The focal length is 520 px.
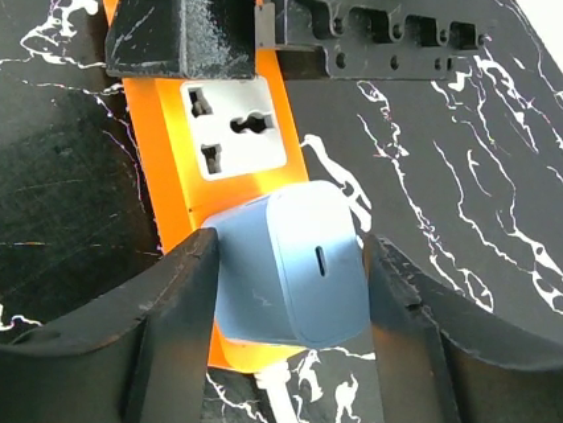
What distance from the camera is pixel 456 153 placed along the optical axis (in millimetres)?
276

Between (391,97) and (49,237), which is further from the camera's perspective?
(391,97)

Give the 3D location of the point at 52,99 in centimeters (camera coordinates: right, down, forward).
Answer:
(-8.4, -4.1, 19.0)

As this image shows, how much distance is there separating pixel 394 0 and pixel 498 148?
0.20 meters

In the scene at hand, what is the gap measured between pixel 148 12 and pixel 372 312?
10.2cm

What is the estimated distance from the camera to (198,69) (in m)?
0.11

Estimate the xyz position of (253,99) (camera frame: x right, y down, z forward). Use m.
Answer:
(-0.010, -0.039, 0.178)

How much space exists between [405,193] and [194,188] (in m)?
0.13

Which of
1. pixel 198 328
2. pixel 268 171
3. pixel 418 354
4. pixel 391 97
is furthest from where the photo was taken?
pixel 391 97

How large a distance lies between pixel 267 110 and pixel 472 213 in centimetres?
14.6

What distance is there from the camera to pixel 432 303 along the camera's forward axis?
9.4cm

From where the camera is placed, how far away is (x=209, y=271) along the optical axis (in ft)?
0.42

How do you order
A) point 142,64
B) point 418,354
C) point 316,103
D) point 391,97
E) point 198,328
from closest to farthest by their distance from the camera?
point 418,354
point 198,328
point 142,64
point 316,103
point 391,97

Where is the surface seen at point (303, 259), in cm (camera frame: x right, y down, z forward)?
(0.6, 1.2, 13.4)

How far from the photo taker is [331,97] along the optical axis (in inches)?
9.72

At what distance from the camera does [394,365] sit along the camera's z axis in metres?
0.11

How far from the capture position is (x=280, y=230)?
13.3 centimetres

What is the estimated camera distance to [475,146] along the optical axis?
0.932 ft

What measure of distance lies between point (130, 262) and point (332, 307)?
0.09m

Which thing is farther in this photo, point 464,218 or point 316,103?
point 464,218

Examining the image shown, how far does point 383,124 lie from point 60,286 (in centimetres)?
16.5

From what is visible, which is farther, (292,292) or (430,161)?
(430,161)

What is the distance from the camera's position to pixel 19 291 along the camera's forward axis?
0.567 ft
